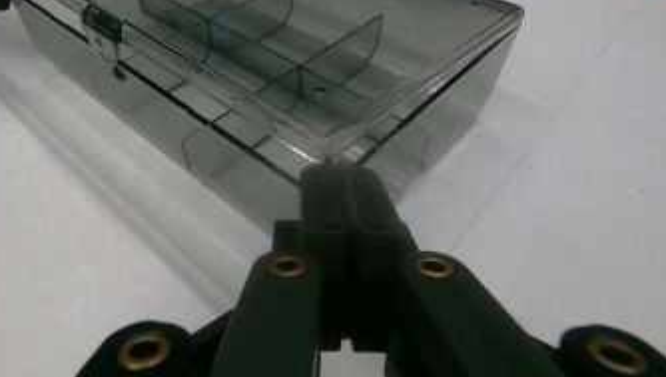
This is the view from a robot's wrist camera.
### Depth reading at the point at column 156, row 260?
14.2 cm

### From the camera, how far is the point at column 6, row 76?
20.4 cm

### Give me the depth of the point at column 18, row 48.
22.0 cm

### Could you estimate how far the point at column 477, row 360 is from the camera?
5.3 cm

